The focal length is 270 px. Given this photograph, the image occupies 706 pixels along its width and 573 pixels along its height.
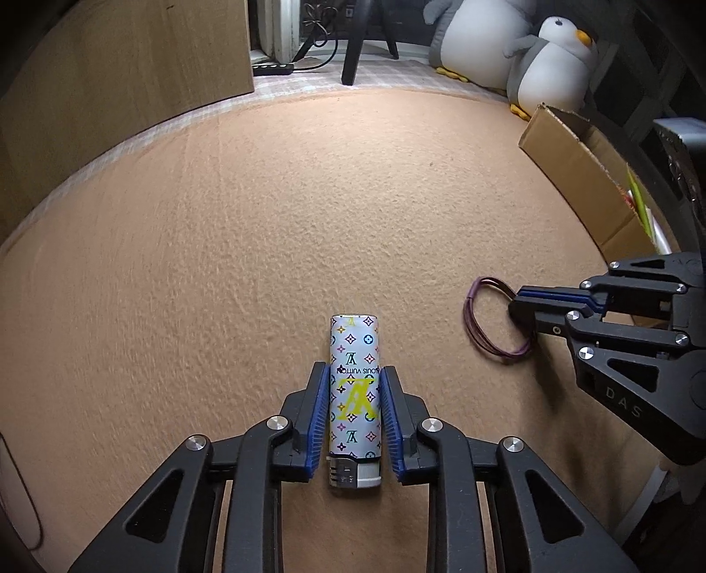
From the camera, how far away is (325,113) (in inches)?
8.58

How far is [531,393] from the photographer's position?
5.27 inches

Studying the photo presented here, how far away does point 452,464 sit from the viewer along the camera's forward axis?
0.061 meters

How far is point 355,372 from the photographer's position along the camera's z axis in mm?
112

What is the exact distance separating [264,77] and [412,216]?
0.308 meters

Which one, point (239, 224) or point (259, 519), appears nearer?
point (259, 519)

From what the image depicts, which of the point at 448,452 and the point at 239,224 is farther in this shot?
the point at 239,224

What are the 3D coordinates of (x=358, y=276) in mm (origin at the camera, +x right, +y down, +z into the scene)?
(2, -14, 152)

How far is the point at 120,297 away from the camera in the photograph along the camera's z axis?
132 millimetres

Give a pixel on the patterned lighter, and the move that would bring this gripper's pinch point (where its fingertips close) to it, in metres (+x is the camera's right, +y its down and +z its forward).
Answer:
[354,397], offset (0.000, 0.005, -0.023)

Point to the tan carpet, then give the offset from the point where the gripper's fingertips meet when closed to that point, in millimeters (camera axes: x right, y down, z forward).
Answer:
(309, 212), offset (-29, -92, 36)

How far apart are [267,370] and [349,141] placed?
7.41 inches

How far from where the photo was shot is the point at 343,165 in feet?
0.613

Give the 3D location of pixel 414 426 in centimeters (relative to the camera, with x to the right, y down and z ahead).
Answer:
(2.0, 4.1, 8.1)

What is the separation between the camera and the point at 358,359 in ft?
0.374

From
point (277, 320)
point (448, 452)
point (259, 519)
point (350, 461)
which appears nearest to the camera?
point (259, 519)

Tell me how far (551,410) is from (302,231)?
196 mm

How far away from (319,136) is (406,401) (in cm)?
21.3

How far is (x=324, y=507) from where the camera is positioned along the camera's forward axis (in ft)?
0.341
